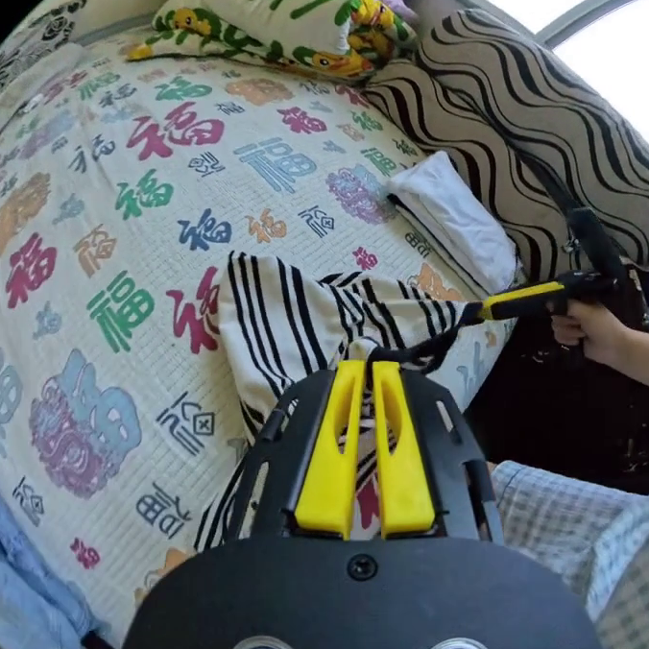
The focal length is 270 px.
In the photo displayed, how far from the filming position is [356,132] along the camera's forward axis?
674 mm

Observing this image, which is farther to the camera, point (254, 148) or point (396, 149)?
point (396, 149)

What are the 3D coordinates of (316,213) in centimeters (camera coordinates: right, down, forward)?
(-2.1, -21.8, 51.4)

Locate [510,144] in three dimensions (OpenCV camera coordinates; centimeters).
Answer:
(49.9, -54.4, 56.2)

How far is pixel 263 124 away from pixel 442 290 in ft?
1.949

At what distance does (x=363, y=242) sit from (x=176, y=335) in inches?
14.77

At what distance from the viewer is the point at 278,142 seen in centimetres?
56.0

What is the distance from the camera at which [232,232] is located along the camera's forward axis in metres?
0.446

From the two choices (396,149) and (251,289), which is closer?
(251,289)

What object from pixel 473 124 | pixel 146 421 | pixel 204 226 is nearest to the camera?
pixel 146 421

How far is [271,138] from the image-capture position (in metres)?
0.557

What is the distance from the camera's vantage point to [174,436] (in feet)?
1.078

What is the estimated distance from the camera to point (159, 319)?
37.0cm

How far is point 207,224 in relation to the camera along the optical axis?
438 millimetres

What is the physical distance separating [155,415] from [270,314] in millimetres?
217

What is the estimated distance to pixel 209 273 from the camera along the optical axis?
1.353 ft

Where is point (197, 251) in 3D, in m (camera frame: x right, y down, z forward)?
(-0.210, -0.122, 0.417)

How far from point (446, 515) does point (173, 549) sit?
433 millimetres

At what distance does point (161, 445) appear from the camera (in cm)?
31.9

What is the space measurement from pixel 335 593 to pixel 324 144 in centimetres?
76.0

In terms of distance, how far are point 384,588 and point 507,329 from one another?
76.4 centimetres

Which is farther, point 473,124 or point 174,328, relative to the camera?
point 473,124

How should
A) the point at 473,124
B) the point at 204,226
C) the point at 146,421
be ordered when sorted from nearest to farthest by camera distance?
the point at 146,421 → the point at 204,226 → the point at 473,124
